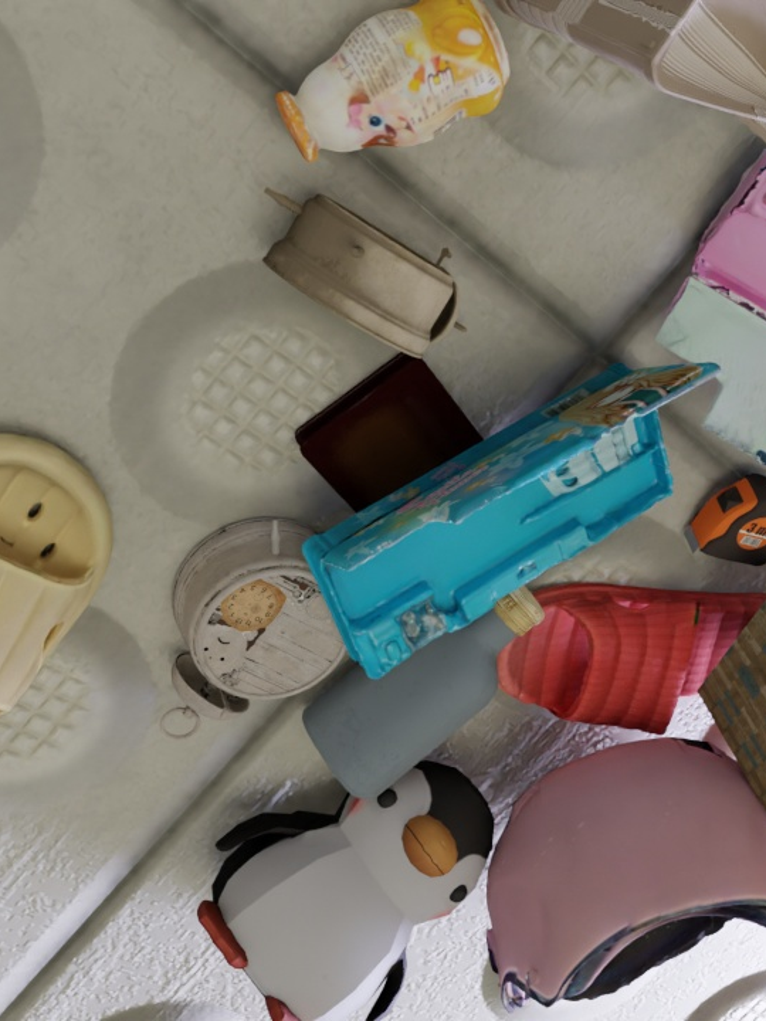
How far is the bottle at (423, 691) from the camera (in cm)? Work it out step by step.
Opposite edges: (324, 762), (536, 600)
Physical size ≈ 16.7 cm
Size in the image = √((536 - 324)² + (762 - 600)²) = 267 px
Focal length ≈ 1300 px
Distance = focal length × physical size / size in the image = 1300 × 16.7 / 267 = 81.3 cm
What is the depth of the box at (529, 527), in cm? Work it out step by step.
Opposite edges: (321, 596), (717, 372)
Physical size ≈ 25.5 cm
Size in the image = √((717 - 321)² + (596 - 372)²) = 455 px
Distance = focal length × physical size / size in the image = 1300 × 25.5 / 455 = 72.9 cm
